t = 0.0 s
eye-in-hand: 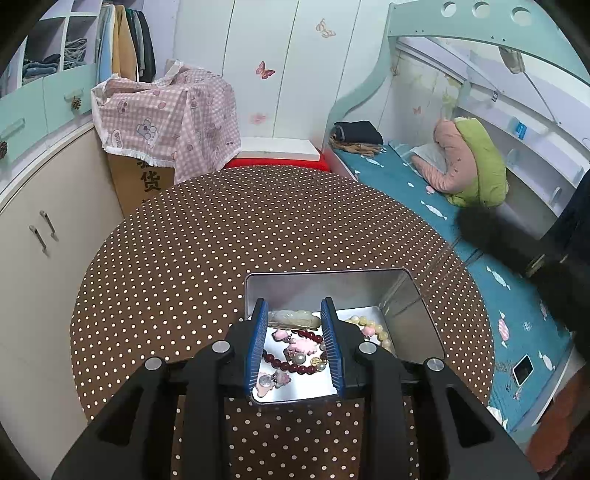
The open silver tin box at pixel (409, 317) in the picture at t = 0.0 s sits 18.3 centimeters from the camera.
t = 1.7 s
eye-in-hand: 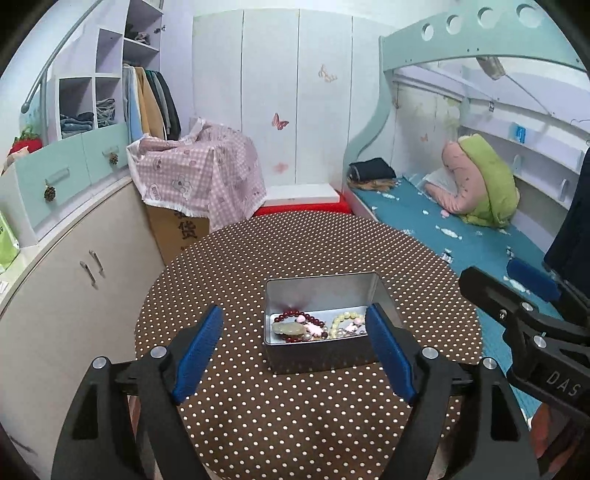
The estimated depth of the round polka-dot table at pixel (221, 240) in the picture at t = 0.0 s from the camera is 28.2 centimeters.
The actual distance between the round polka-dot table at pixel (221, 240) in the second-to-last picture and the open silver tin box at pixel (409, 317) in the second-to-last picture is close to 23.5 centimeters.
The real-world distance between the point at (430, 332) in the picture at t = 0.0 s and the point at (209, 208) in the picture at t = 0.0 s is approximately 32.2 centimeters.
